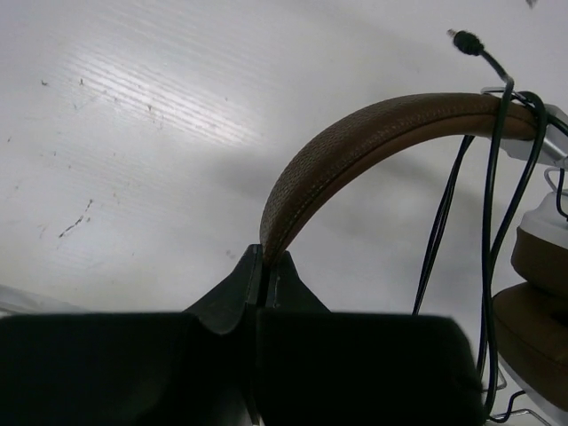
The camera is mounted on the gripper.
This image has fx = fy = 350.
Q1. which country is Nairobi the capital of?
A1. Kenya

Q2. Now find how far the spot at pixel (335, 224) is from the headband located at (355, 145). Round it.
A2. As the crow flies, the headband located at (355, 145) to the spot at pixel (335, 224) is 8 in.

Q3. How far is the spot at pixel (192, 25) from me, looking through this camera? Round it.
A3. The spot at pixel (192, 25) sits 10 in from the camera.

Q4. More than 20 in between the camera and the earcups located at (536, 294)?
A4. Nope.

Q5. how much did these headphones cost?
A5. Can't tell from the photo.

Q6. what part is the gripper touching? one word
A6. Headband

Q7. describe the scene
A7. Black gripper fingers at the bottom of the view are at one end of a curved brown headband, part of a pair of headphones. Brown padding, white parts and looped black cables are at the right. The surface underneath is pale, with dark scuffs and specks on the left.

Q8. Am I right that the spot at pixel (154, 276) is closer to the camera than the headband located at (355, 145), or not?
A8. Nope.

